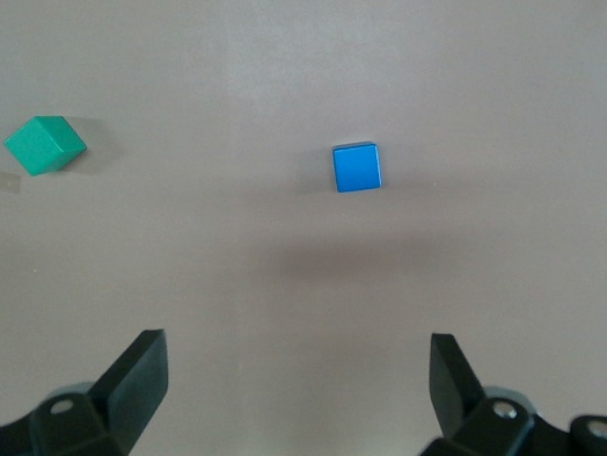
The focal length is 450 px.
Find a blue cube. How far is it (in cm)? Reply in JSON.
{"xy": [356, 160], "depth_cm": 50.6}
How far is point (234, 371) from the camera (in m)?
0.597
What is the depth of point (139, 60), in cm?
52.8
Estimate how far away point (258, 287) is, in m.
0.576
